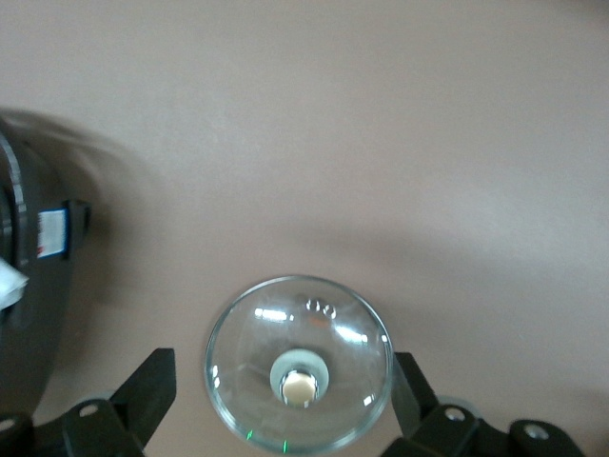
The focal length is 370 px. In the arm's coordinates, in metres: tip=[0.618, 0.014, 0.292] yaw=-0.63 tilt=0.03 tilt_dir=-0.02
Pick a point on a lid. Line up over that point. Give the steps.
Lid: pixel (333, 324)
Spot straight below the gripper: (293, 265)
Gap right in the image ~ 0.050 m
Gap up in the image ~ -0.076 m
Image right, in the arm's axes = (cos(yaw), sin(yaw)) = (cos(-0.63), sin(-0.63)) = (0.808, -0.589)
Image up, in the arm's axes = (-sin(yaw), cos(yaw)) = (0.589, 0.808)
Move = gap right * image right + gap up * image up = 0.050 * (0.808, -0.589) + (-0.076) * (0.589, 0.808) = (-0.004, -0.091) m
Goal = tip + move = (0.618, 0.014) + (-0.004, -0.091) = (0.614, -0.077) m
Length of the move = sqrt((-0.004)**2 + (-0.091)**2) = 0.091 m
Lined up already (within 0.02 m)? 0.091 >= 0.02, so no
